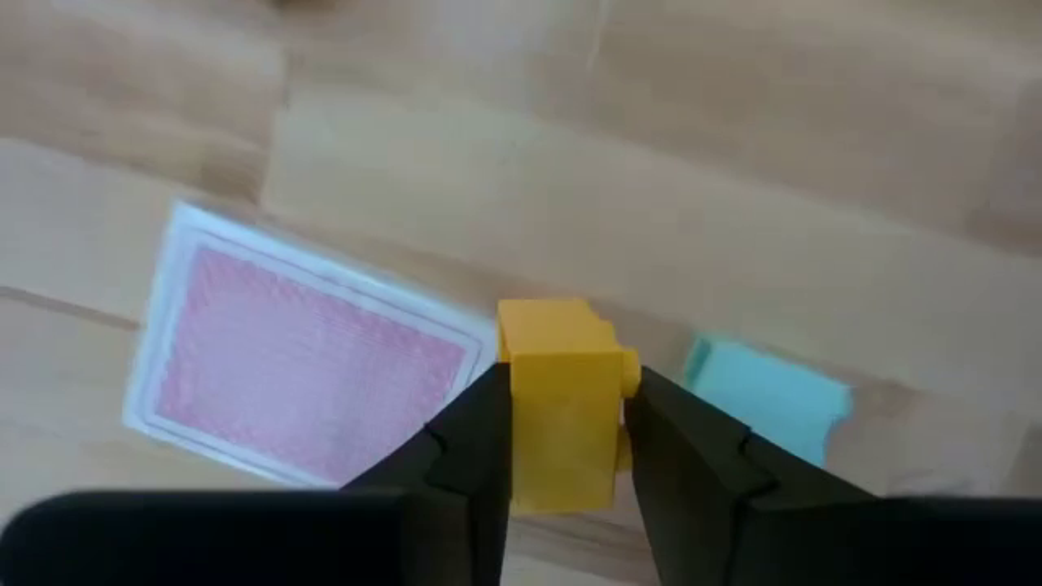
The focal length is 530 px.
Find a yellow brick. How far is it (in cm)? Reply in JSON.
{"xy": [559, 399], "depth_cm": 8.9}
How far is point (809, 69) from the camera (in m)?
0.136
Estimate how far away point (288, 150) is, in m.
0.145
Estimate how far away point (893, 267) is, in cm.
14.6
